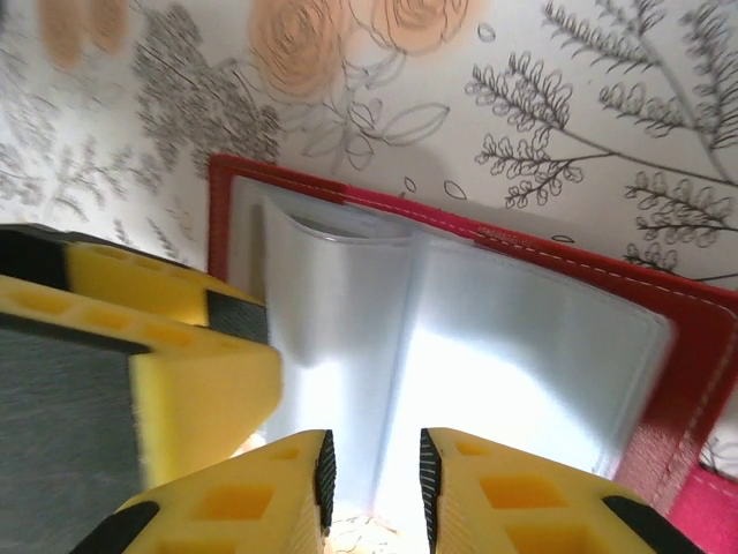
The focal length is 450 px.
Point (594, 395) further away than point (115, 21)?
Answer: No
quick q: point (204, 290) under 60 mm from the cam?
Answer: No
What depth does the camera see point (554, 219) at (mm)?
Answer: 105 mm
